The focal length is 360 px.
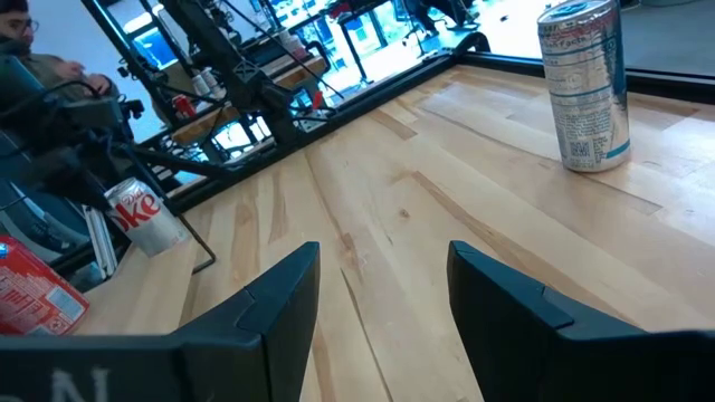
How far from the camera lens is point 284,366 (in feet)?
0.231

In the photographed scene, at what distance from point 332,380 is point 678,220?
26.5 centimetres

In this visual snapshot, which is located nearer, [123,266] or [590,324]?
[590,324]

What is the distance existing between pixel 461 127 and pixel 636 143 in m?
0.209

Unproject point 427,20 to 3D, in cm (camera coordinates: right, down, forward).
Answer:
(74.0, -195.0, 392.6)

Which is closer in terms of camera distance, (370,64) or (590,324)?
(590,324)

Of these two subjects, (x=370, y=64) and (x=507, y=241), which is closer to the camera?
(x=507, y=241)

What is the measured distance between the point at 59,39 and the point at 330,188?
3343mm

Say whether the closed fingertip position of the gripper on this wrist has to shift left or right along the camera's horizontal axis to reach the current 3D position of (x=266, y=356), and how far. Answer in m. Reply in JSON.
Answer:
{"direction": "left", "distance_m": 0.026}

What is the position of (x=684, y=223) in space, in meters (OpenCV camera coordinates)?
(0.219, 0.016, 0.242)

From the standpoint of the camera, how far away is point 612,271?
23.7 centimetres

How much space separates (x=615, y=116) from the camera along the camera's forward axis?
287 millimetres

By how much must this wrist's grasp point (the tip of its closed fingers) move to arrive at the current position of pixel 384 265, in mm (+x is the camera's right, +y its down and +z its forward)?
(14, 41, 229)

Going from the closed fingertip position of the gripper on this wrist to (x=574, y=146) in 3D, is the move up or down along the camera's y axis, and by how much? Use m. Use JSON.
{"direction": "up", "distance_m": 0.065}

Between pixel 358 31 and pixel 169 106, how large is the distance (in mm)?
2485

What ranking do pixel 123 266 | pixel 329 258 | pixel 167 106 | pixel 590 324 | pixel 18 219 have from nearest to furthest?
pixel 590 324 < pixel 329 258 < pixel 123 266 < pixel 18 219 < pixel 167 106

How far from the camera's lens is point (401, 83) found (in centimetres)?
71.7

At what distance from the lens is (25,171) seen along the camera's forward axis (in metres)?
0.390

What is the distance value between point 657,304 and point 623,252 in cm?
4.3

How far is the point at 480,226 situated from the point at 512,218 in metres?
0.027

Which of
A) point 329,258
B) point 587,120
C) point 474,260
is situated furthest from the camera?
point 329,258

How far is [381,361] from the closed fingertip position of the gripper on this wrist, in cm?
17.6

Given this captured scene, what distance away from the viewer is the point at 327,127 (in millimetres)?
714

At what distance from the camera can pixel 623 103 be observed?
0.287 m

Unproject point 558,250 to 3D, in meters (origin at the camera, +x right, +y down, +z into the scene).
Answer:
(0.148, 0.037, 0.269)

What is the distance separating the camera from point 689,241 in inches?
9.13

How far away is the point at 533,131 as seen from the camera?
412 millimetres
